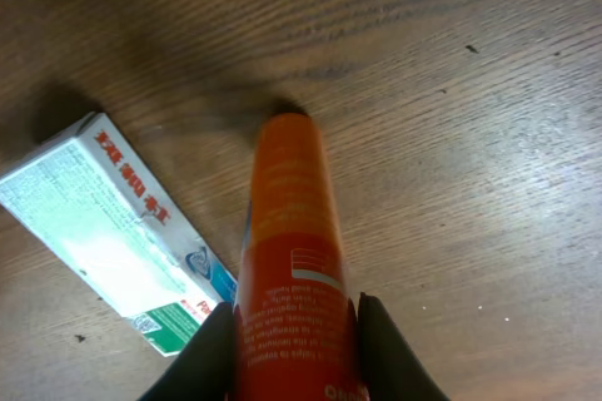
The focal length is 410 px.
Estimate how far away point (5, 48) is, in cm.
16.3
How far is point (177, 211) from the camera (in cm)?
18.8
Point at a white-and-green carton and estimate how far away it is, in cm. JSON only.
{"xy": [83, 193], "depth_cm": 15.8}
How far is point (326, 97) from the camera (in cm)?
16.3
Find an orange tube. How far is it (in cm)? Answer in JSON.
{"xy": [294, 311], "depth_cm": 8.0}
